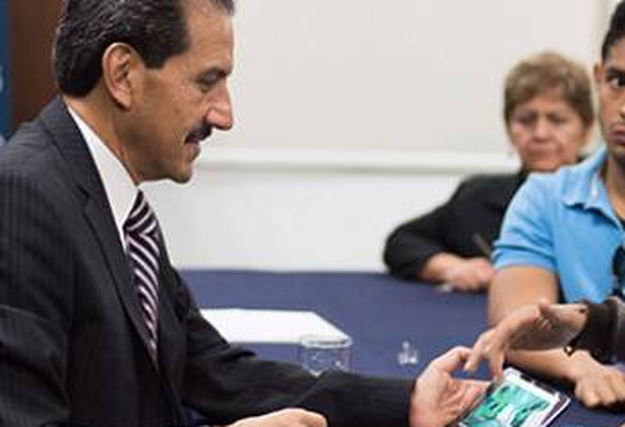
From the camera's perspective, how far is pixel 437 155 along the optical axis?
6.85m

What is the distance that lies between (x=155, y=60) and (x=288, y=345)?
4.00 ft

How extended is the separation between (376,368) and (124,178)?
99 cm

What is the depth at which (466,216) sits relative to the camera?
16.6ft

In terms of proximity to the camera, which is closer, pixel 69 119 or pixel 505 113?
pixel 69 119

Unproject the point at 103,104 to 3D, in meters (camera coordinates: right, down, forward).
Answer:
(-0.33, -0.17, 2.55)

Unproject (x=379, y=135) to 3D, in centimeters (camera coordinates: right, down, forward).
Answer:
(28, -33, 683)

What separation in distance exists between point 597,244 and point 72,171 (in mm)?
1627

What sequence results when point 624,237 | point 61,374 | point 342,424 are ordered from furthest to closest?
point 624,237
point 342,424
point 61,374

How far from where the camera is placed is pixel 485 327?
4.00 m

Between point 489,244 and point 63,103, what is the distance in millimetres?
2597

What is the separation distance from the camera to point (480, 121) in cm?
681

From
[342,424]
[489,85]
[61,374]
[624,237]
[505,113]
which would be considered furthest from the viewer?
[489,85]

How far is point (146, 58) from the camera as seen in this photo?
252 centimetres

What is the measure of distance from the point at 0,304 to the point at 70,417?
0.21 metres

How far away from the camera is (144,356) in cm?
246

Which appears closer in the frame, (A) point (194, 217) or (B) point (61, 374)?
(B) point (61, 374)

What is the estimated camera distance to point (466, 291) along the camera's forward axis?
466 centimetres

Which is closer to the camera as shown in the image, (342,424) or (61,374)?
(61,374)

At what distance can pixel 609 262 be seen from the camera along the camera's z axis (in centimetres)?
369

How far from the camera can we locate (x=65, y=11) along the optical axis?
101 inches

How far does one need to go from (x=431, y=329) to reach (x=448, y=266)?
781 millimetres

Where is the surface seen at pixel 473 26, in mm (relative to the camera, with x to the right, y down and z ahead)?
(674, -788, 6772)
